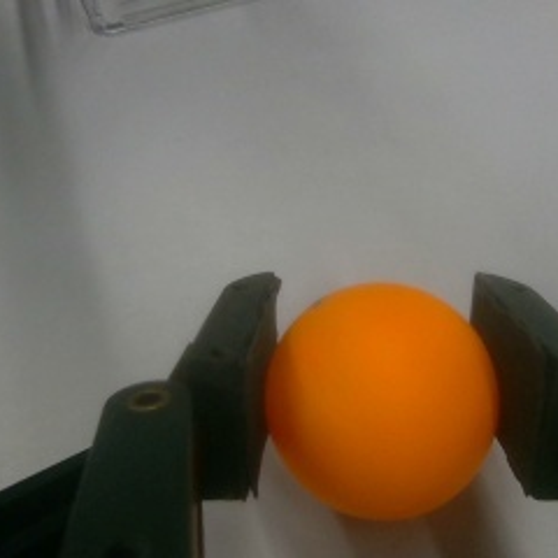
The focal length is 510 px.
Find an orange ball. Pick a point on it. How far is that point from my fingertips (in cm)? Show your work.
Where the fingertips would meet: pixel (369, 308), depth ≈ 11.2 cm
Orange ball: pixel (380, 384), depth ≈ 6.3 cm
Ahead = object depth - fingertip depth = 6.3 - 11.2 = -4.9 cm
Right of the fingertips ≈ -0.2 cm
Down from the fingertips ≈ 0.7 cm
Straight-line distance = √(ahead² + right² + down²) = √((-4.9)² + (-0.2)² + 0.7²) = 5.0 cm
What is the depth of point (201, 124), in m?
0.167
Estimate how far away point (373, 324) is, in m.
0.068
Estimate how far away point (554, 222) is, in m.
0.144
